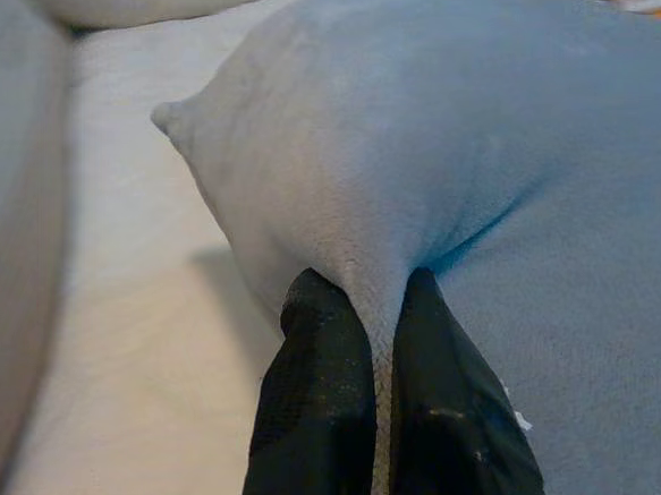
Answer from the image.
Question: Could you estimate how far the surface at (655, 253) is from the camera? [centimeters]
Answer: Approx. 11.8 centimeters

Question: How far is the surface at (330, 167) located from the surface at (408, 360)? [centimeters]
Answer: Approx. 4.4 centimeters

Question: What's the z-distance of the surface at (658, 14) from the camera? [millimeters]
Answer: Approx. 702 millimeters

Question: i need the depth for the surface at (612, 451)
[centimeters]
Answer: Approx. 8.9 centimeters

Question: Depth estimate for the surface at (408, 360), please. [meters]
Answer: Approx. 0.064 meters

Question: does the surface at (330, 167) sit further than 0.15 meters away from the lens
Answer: No

